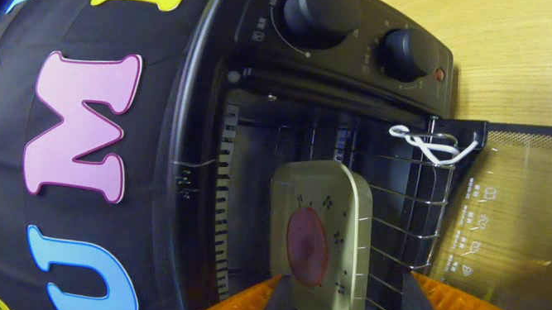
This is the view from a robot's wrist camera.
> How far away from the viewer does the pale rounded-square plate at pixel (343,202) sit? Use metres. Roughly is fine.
0.17 metres.
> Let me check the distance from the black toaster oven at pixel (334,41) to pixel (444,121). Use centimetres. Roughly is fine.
10 centimetres.
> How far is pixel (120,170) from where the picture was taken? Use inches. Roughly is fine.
21 inches.
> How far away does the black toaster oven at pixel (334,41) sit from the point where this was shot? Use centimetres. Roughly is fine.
11 centimetres.
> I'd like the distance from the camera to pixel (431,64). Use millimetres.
134 millimetres.
